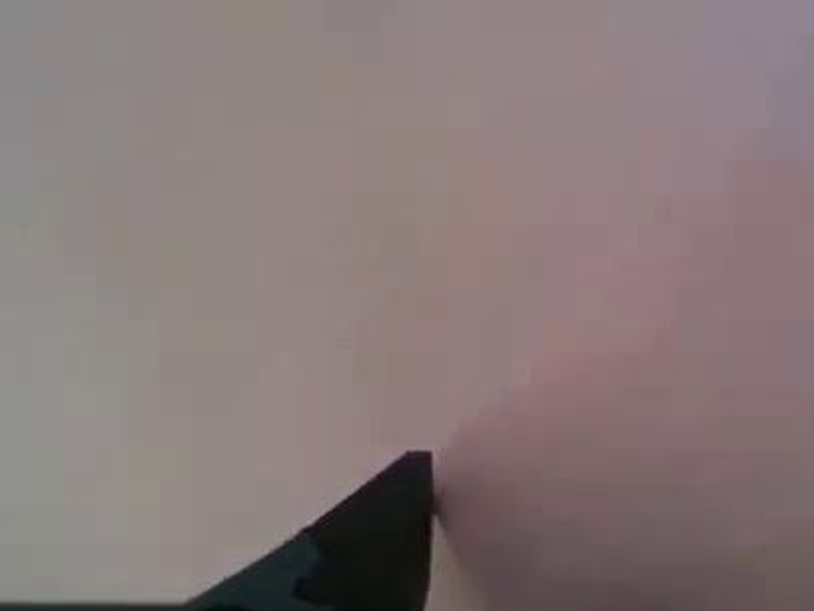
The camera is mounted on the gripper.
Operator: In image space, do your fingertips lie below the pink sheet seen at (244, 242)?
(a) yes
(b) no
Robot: a
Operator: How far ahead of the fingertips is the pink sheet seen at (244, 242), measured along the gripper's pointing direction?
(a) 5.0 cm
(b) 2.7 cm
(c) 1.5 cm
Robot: c
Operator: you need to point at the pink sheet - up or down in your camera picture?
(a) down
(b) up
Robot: b
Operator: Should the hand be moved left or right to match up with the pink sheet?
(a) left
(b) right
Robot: a
